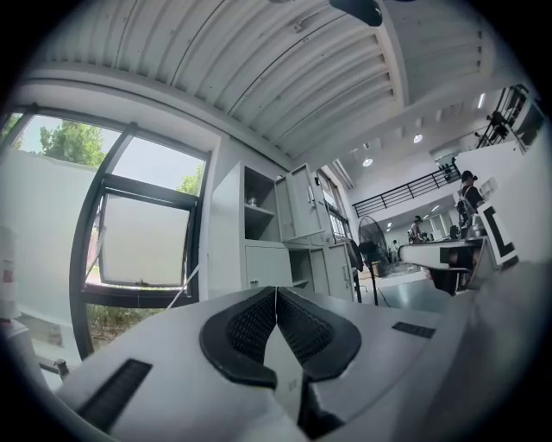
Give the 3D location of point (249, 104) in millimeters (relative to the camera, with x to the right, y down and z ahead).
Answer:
(-304, -1331, 1167)

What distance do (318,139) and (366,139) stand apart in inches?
27.06

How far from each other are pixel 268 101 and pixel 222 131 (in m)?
0.624

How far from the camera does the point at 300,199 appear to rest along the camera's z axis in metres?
0.714

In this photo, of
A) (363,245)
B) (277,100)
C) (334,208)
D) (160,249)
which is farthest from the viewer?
(334,208)

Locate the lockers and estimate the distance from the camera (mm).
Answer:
[289, 234], 720 mm

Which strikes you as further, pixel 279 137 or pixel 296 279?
pixel 279 137

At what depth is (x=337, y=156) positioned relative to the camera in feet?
5.583

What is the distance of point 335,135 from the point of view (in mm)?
1574

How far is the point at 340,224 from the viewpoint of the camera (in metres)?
4.593

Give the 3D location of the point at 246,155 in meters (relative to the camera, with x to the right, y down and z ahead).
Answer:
(-0.364, -0.790, 1.452)

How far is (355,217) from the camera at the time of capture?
584.7cm

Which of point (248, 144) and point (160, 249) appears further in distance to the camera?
point (248, 144)

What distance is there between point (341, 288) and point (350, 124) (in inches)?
78.03

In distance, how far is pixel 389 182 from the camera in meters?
4.711

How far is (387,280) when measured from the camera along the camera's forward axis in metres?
3.184

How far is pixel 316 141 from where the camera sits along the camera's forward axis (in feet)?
5.717

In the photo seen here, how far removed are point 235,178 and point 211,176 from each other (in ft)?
1.862
